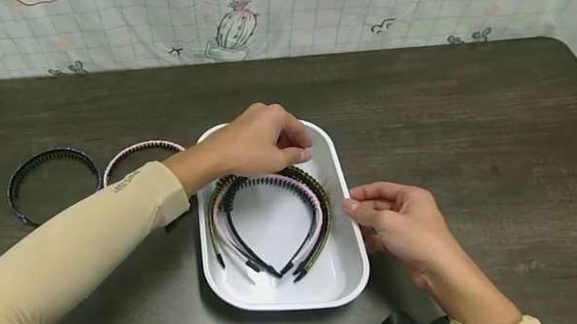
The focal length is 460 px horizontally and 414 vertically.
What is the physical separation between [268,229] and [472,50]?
0.45 meters

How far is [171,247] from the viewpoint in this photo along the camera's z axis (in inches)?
21.59

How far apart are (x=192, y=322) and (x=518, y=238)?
1.247 ft

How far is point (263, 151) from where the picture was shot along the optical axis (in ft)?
1.53

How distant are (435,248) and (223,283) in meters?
0.21

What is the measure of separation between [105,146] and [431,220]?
40.3 centimetres

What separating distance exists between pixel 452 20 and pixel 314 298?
0.49 m

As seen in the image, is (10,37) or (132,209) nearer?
(132,209)

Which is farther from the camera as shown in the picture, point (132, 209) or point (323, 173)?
point (323, 173)

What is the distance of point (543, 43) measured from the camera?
804 mm

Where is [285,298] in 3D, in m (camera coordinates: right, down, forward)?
(-0.005, 0.158, 0.514)

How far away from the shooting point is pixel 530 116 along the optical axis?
71.5 centimetres

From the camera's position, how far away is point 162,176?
1.343 feet

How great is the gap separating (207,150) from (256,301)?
0.18 metres

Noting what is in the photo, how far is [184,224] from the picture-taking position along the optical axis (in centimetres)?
56.2

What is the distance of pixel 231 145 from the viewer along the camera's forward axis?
17.84 inches

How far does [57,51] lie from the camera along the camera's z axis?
2.087 ft

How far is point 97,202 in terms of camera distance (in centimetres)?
37.5

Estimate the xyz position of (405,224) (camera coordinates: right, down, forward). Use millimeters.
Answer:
(102, 63, 474)

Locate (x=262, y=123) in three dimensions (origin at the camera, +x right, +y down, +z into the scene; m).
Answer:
(-0.026, -0.043, 0.476)
